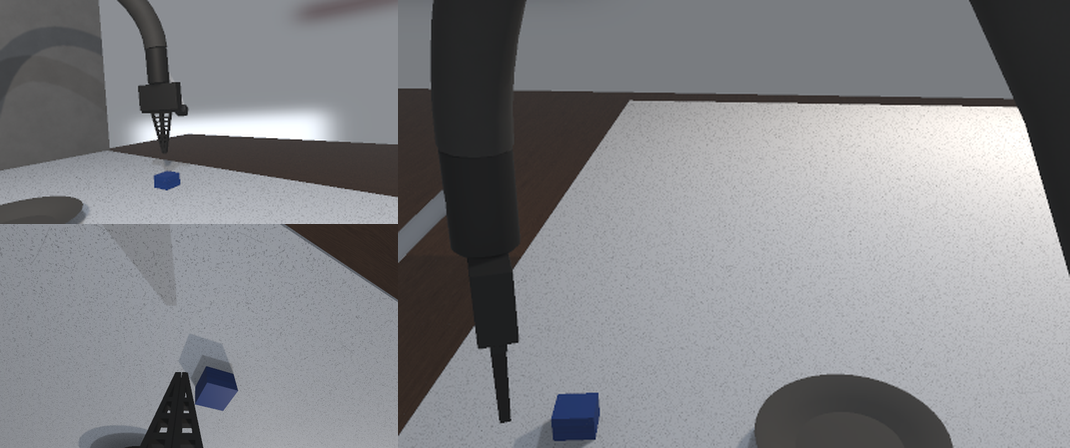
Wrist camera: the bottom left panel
**Of the point at (313, 447) and the block near (215, 389), which has the smaller depth?**
The block near (215, 389).

**Guess how far the point at (119, 265) is from the lens. Use inches. Round it.**
Approximately 5 in.

**Guess how far the point at (306, 363) is from the lens. Use inches. Round it.**
Approximately 7 in.

**What's the depth to the point at (159, 255) (inches)? Round it.**
Approximately 5 in.

**Estimate the camera's range to the point at (331, 322). Use inches. Round it.**
Approximately 6 in.

